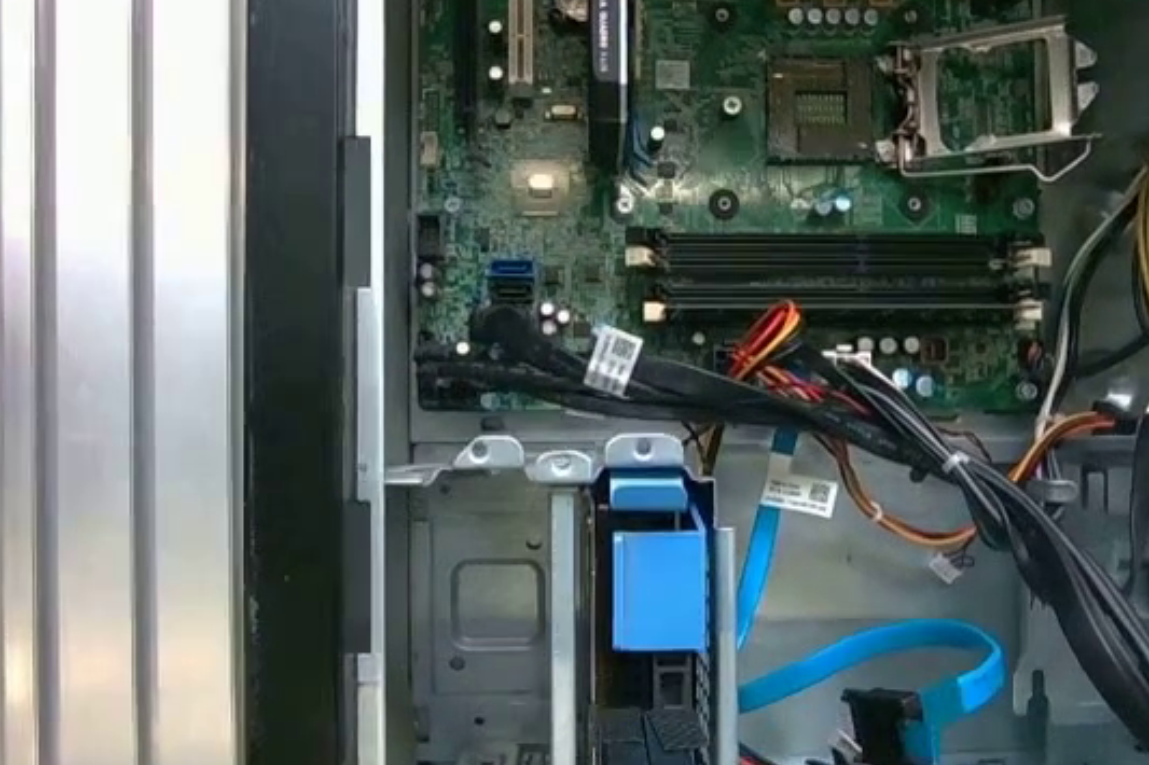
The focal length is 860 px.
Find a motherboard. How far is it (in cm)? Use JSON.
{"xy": [673, 126], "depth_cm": 33.3}
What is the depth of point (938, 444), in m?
0.267
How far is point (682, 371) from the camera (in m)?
0.255
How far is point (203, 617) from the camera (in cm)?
34.5
